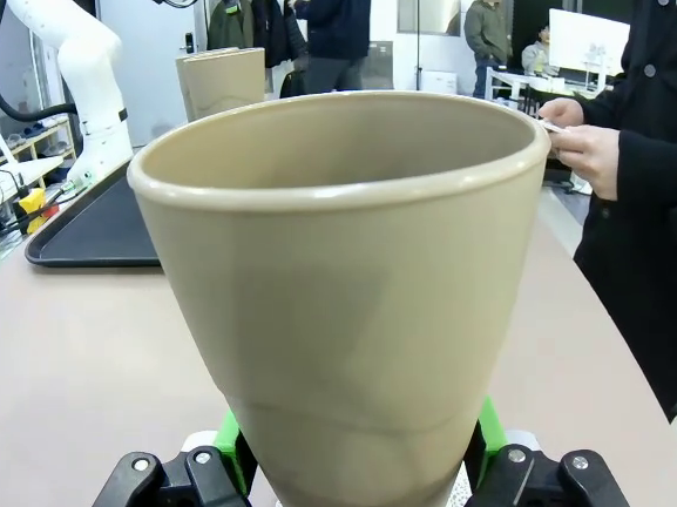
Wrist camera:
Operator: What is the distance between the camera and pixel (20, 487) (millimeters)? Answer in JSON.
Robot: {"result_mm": 159}
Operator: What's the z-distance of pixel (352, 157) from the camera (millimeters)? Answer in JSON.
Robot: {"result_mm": 118}
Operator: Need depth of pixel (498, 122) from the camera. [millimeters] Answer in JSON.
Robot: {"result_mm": 89}
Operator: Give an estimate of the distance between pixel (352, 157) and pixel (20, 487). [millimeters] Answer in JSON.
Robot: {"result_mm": 238}
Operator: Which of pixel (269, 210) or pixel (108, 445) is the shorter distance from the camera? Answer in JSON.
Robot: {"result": "pixel (269, 210)"}
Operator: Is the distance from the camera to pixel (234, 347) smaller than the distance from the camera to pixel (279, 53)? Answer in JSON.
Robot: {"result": true}
